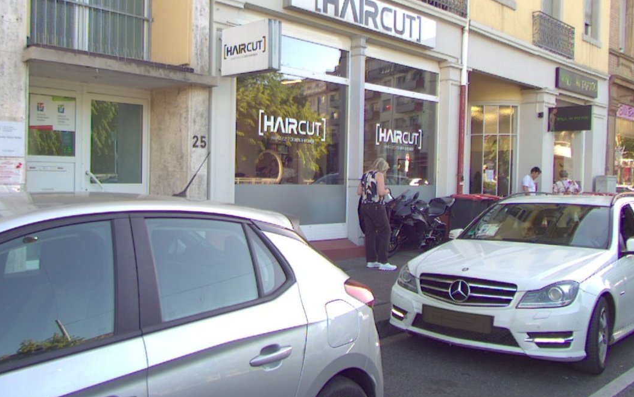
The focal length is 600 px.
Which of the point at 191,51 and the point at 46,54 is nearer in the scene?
the point at 46,54

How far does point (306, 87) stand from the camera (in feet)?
53.6

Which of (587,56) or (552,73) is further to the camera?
(587,56)

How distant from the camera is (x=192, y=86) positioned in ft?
24.6

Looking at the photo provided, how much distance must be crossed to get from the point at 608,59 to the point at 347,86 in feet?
40.3

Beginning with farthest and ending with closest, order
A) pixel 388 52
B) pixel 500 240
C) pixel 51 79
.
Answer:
pixel 388 52
pixel 51 79
pixel 500 240

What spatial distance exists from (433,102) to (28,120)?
27.6 ft

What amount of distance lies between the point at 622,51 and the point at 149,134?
17.3m

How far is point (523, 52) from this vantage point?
14974mm

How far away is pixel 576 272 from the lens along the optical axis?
5.24 metres

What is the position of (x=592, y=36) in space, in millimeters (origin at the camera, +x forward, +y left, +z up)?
(18278, -7639, 4424)

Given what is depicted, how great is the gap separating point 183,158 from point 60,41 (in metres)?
2.05

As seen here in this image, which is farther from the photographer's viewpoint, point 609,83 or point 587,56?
point 609,83

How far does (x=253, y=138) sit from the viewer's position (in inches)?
608

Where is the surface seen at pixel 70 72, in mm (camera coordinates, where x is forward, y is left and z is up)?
(6750, 2938, 1449)

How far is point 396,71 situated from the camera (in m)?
14.1

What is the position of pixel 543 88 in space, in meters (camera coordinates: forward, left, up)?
(16.19, -5.61, 2.69)

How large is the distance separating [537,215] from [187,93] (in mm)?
4353

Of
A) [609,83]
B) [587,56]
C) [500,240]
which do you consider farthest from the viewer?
[609,83]

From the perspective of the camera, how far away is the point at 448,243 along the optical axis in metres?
6.36

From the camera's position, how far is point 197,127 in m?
7.61

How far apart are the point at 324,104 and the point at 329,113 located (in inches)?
11.5

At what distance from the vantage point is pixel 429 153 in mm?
12608
